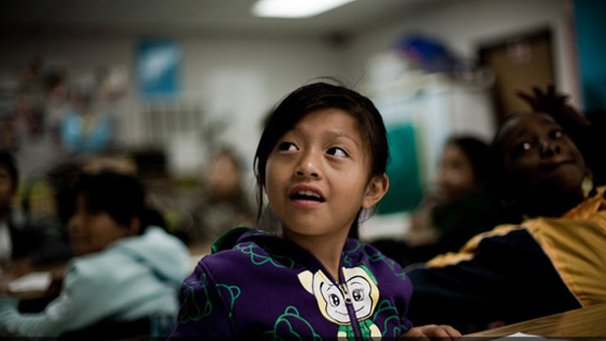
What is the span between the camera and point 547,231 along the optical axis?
116 centimetres

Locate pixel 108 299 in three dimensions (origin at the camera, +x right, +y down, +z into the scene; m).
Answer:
(-0.57, 0.38, 1.58)

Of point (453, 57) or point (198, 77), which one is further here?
point (198, 77)

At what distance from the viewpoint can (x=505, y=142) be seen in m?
1.20

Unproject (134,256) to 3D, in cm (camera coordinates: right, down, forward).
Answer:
(-53, 27, 167)

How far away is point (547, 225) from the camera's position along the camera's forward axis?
1.17m

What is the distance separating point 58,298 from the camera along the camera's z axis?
66.9 inches

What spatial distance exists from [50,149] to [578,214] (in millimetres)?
5401

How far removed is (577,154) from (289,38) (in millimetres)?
6139

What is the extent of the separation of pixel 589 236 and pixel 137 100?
5645 mm

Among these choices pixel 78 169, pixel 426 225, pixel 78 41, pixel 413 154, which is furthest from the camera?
pixel 78 41

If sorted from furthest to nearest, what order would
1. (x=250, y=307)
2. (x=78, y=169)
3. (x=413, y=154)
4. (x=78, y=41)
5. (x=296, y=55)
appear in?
1. (x=296, y=55)
2. (x=78, y=41)
3. (x=413, y=154)
4. (x=78, y=169)
5. (x=250, y=307)

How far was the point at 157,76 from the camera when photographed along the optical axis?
20.3 ft

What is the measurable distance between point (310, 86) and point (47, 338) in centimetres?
122

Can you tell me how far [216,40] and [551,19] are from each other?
3.76m

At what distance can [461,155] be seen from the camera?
2625 mm

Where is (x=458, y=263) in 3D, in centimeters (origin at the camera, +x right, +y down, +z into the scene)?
(35, 21, 121)

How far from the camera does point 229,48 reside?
6.71m

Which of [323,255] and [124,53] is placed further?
[124,53]

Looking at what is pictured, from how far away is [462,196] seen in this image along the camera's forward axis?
2.60 m

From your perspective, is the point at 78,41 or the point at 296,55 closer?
the point at 78,41

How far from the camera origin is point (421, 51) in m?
5.07

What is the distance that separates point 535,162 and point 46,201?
1742 mm
